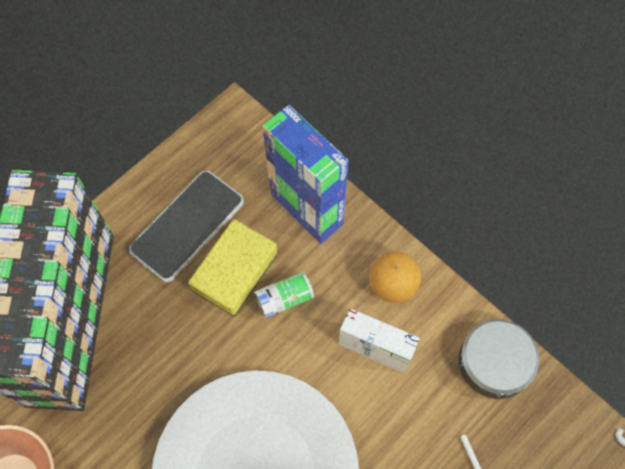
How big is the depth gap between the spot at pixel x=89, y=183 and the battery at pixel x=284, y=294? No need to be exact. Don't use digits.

One hundred fourteen centimetres.

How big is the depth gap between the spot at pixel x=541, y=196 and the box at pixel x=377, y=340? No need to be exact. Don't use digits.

One hundred seventeen centimetres.

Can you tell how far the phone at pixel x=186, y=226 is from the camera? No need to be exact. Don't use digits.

Ninety-seven centimetres.

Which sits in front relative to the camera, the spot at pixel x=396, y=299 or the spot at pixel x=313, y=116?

The spot at pixel x=396, y=299.

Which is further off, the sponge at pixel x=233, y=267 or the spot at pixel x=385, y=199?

The spot at pixel x=385, y=199.

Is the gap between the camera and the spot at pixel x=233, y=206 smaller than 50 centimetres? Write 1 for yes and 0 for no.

0

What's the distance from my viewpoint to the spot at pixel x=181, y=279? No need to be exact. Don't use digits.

Ninety-five centimetres.

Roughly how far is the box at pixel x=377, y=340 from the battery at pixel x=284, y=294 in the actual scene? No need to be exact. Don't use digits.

Twelve centimetres.

